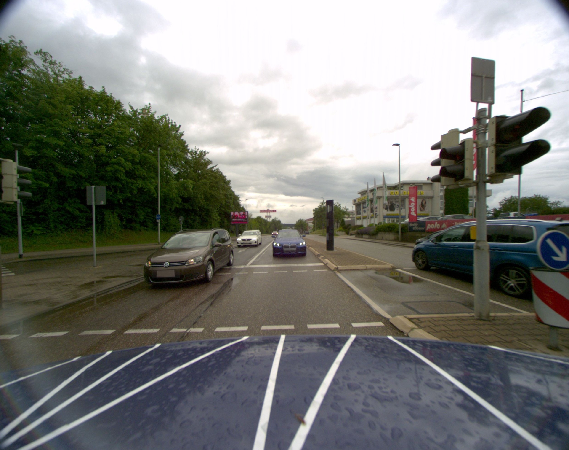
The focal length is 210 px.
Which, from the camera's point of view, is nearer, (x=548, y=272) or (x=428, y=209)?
(x=548, y=272)

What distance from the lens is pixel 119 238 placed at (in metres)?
22.3

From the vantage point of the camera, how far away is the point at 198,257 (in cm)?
590

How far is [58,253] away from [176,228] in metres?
17.7

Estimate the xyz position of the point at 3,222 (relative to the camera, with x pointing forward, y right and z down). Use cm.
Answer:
(1482, -2014, -14)

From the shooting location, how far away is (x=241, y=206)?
6115cm

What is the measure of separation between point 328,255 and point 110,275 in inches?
374

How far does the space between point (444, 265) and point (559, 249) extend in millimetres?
4276

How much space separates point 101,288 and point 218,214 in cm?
4325

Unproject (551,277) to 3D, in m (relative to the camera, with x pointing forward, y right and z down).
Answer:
(2.17, 2.79, 0.55)

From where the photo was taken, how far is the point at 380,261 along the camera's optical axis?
32.1 feet

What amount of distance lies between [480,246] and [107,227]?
29596 mm

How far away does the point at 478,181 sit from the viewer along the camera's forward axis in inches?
110

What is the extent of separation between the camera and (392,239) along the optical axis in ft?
78.9

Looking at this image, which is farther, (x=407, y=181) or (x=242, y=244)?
(x=407, y=181)

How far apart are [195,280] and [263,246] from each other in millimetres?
13814

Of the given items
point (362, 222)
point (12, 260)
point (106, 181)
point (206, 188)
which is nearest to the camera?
point (12, 260)

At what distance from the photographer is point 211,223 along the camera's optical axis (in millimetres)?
38905

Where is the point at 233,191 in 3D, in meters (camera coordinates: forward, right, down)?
(58.97, -14.45, -9.36)

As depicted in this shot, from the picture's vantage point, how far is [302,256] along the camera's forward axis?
12.0 m

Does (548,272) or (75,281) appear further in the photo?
(75,281)

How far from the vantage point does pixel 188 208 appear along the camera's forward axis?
35.3 metres

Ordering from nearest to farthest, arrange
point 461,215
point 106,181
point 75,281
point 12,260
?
point 75,281, point 12,260, point 106,181, point 461,215
